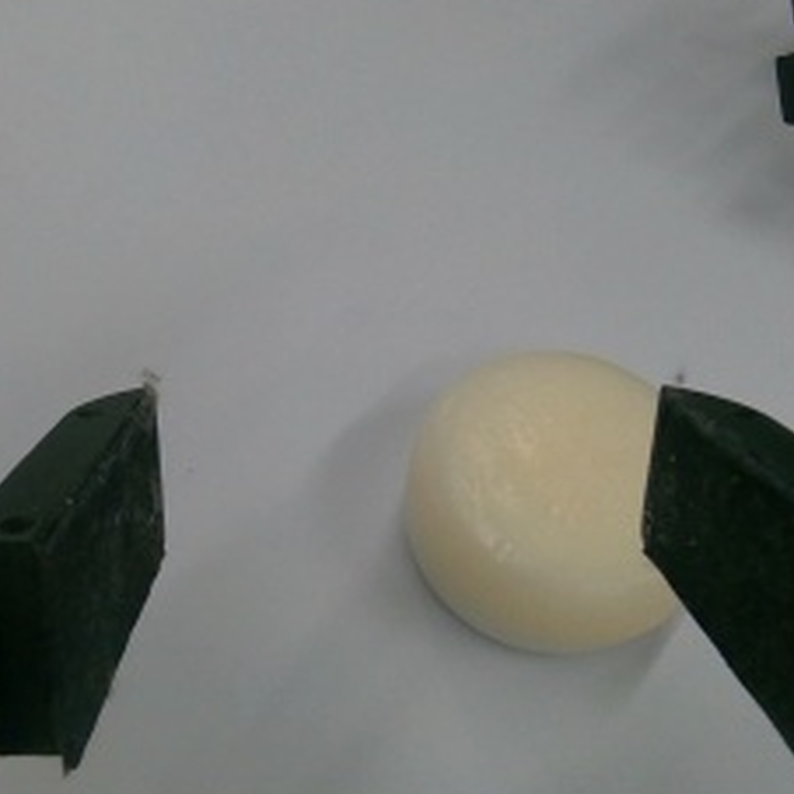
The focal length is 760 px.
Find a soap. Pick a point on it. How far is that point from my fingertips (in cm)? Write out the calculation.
Where the fingertips would meet: pixel (390, 446), depth ≈ 11.4 cm
Soap: pixel (529, 466), depth ≈ 15.6 cm
Forward = object depth - fingertip depth = 15.6 - 11.4 = 4.2 cm
Right of the fingertips ≈ 3.2 cm
Down from the fingertips ≈ 0.7 cm
Distance = √(forward² + right² + down²) = √(4.2² + 3.2² + 0.7²) = 5.3 cm
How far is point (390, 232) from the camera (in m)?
0.25
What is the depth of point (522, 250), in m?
0.25
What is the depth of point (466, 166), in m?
0.27
